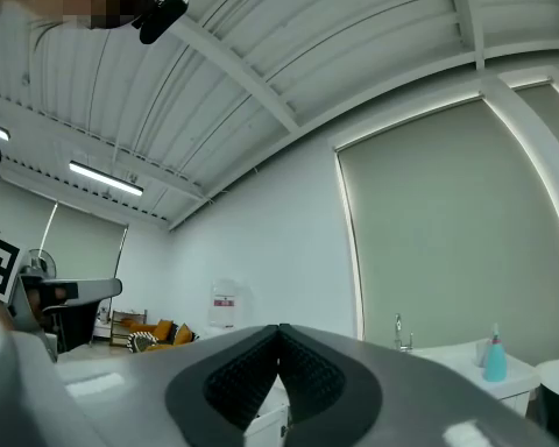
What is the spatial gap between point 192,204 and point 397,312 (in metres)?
3.344

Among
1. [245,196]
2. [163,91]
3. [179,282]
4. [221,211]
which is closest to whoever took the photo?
[163,91]

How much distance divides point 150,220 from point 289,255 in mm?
3782

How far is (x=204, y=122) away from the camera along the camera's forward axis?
174.1cm

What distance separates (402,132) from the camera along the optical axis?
1.290m

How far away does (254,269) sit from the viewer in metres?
1.666

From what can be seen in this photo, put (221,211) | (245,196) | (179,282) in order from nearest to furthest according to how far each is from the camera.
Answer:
(245,196)
(221,211)
(179,282)

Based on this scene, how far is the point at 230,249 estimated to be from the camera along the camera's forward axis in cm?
205.6

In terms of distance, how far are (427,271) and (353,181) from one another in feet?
3.080

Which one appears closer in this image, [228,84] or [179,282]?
[228,84]

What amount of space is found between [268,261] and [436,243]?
4.351ft

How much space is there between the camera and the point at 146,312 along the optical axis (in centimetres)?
284.2

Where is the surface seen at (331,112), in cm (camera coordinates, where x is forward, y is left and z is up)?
(146.4, -47.6, 104.0)

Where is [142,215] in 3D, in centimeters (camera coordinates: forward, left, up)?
(345.9, 314.8, 21.8)

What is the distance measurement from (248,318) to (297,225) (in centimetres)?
98.1

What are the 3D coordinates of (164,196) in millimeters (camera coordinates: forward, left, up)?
(2968, 2157, 542)

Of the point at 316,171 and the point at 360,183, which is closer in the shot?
the point at 360,183

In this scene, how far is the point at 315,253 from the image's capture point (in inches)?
51.40

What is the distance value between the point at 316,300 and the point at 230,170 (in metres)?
2.008

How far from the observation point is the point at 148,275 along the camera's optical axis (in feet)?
10.434

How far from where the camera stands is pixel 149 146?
191.8cm

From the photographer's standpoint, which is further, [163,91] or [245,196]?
[245,196]

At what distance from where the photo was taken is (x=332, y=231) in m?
1.273
